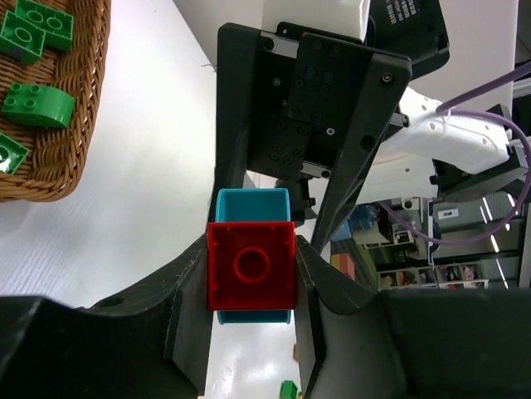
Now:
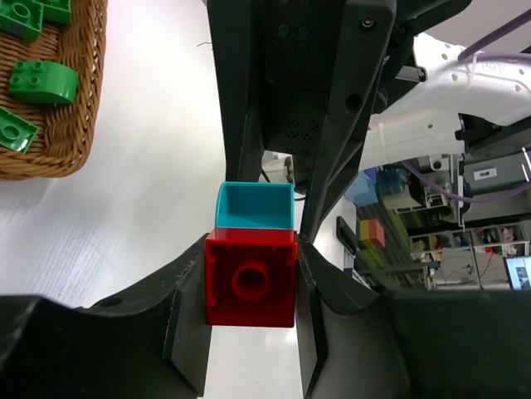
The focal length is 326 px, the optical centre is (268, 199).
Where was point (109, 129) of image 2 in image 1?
[98, 154]
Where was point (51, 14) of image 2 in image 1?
[52, 40]
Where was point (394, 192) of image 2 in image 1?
[364, 228]
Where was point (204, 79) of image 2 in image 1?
[193, 110]
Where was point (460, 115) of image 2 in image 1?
[434, 161]
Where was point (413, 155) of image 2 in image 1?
[391, 195]
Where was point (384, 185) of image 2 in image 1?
[355, 221]
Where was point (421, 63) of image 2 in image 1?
[404, 111]
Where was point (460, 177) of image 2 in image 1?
[430, 217]
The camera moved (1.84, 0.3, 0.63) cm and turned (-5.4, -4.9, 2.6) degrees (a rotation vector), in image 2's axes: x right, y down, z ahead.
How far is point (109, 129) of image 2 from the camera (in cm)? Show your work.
Match in image 1: (98, 154)
Lens distortion: small
Without the rotation = (98, 154) rotated by (5.4, 4.9, -2.6) degrees = (127, 132)
Parallax in x = 127 − 109 = 18 px
Pixels from centre = 127 − 268 = -141 px
Depth = (focal length × move right − pixels from centre × move ahead) ÷ parallax = (326 × 1.84 − (-141) × 0.63) ÷ 18 = (599.84 − (-88.83)) ÷ 18 = 688.67 ÷ 18 = 38.3 cm
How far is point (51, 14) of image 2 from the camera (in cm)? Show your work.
Match in image 1: (52, 40)
Lens distortion: small
Without the rotation = (52, 40) rotated by (5.4, 4.9, -2.6) degrees = (73, 19)
Parallax in x = 73 − 51 = 22 px
Pixels from centre = 73 − 268 = -195 px
Depth = (focal length × move right − pixels from centre × move ahead) ÷ parallax = (326 × 1.84 − (-195) × 0.63) ÷ 22 = (599.84 − (-122.85)) ÷ 22 = 722.69 ÷ 22 = 32.8 cm
